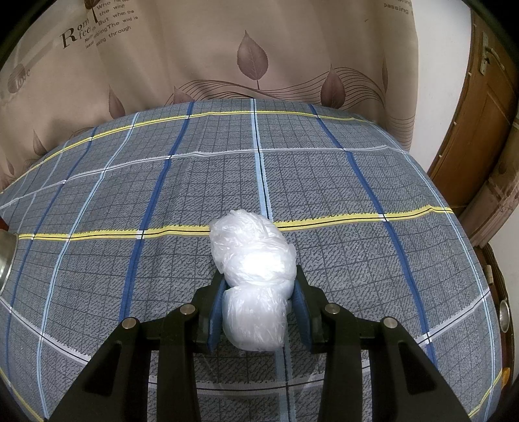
gripper aperture needed for the white plastic bag at (251, 251), in millimetres?

About 33 millimeters, judging by the image.

Which one's further back, the white plastic bag at (251, 251) or the cloth at (110, 217)?

It would be the cloth.

Kindly provide the distance between the cloth at (110, 217) and the white plastic bag at (251, 251). Report lengths in millimetres.

My estimate is 153 millimeters.

